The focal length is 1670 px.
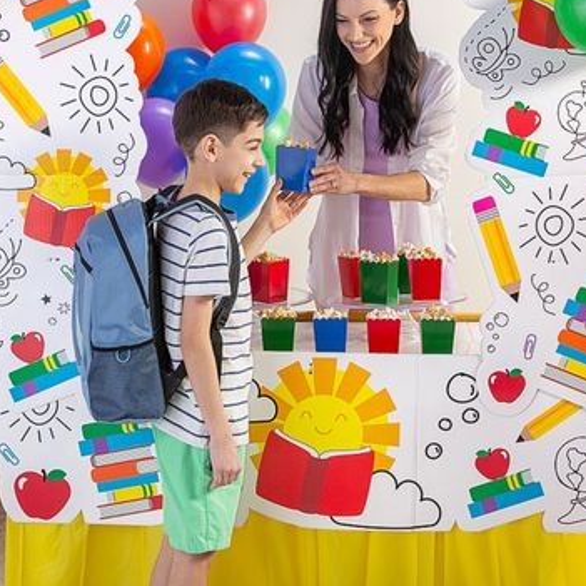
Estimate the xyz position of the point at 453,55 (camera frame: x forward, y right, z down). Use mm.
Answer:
(4656, 449, -664)

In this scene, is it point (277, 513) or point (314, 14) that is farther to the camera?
point (314, 14)

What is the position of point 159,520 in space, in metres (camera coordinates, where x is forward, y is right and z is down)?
(3.65, -0.29, 0.49)

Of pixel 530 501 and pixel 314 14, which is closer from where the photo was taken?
pixel 530 501

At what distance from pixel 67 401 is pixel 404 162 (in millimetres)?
919

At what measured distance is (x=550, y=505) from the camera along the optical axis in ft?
11.9

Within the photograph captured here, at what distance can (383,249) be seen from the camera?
12.7 ft

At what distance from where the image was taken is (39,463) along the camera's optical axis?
12.0 ft

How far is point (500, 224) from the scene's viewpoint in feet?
11.5

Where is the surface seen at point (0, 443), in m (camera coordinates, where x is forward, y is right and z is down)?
(3.64, -0.63, 0.32)

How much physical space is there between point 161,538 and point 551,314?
993mm

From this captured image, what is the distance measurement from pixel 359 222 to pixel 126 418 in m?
0.87

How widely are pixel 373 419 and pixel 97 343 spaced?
2.28 ft

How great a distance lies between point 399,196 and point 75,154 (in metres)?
0.70

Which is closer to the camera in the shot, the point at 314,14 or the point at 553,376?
the point at 553,376

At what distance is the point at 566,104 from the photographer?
11.4 feet

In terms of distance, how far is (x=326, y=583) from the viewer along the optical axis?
3.72 meters

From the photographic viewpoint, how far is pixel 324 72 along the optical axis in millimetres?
3795

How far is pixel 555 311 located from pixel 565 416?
0.23 metres

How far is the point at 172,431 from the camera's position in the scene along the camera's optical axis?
331 centimetres

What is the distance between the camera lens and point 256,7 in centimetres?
433
